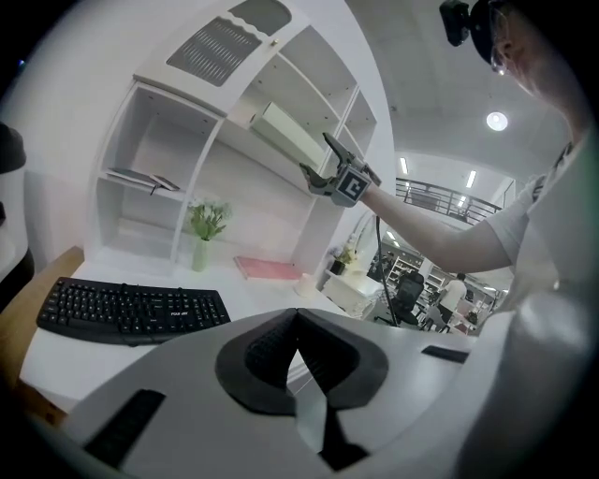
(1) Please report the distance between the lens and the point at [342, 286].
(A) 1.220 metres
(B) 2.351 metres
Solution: (A) 1.220 metres
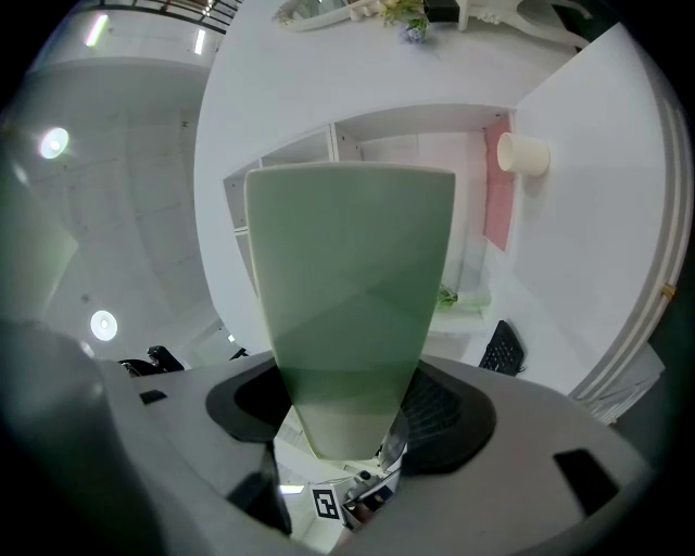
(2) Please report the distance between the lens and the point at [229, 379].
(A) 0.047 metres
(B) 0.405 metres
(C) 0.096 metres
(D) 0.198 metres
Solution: (A) 0.047 metres
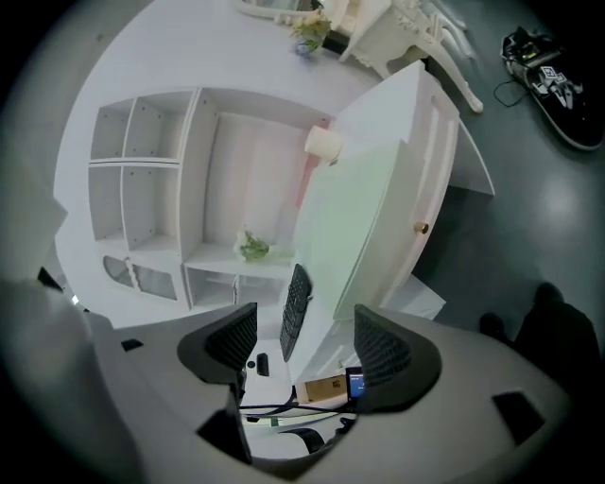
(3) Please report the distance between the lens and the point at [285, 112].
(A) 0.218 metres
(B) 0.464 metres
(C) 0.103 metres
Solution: (B) 0.464 metres
